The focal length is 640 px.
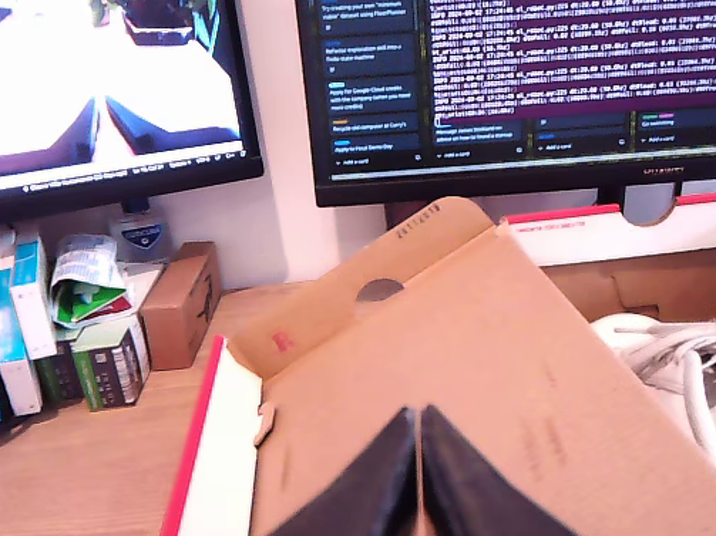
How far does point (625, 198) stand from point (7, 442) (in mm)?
488

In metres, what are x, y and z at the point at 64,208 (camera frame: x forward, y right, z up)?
(0.493, -0.214, 0.044)

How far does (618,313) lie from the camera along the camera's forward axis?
1.548 feet

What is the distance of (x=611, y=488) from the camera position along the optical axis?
20.1cm

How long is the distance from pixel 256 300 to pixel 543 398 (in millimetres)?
399

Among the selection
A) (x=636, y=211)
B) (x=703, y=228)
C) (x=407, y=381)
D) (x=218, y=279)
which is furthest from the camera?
(x=218, y=279)

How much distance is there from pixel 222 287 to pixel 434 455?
567mm

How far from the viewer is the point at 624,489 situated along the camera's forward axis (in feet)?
0.650

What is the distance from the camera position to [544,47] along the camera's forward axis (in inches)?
18.75

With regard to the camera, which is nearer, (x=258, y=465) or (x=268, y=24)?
(x=258, y=465)

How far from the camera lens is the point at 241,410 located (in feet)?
1.305

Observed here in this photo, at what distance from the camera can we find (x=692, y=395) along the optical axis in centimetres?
25.1

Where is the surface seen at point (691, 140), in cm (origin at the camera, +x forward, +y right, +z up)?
(49.1, 25.9, 10.0)

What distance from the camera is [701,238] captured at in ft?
1.471

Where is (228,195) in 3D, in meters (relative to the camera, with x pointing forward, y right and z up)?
(0.617, -0.121, 0.068)

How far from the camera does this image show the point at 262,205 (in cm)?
62.3

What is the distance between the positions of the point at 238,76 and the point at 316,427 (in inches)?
12.31

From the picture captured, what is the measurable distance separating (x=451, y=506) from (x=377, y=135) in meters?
0.430

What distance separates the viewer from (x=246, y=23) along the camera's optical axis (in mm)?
561

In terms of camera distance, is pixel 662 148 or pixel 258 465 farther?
pixel 662 148

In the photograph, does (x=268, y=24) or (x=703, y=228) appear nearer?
(x=703, y=228)

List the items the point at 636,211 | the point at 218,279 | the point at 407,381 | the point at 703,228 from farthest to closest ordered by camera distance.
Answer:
1. the point at 218,279
2. the point at 636,211
3. the point at 703,228
4. the point at 407,381

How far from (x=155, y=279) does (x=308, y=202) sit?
15.9 centimetres
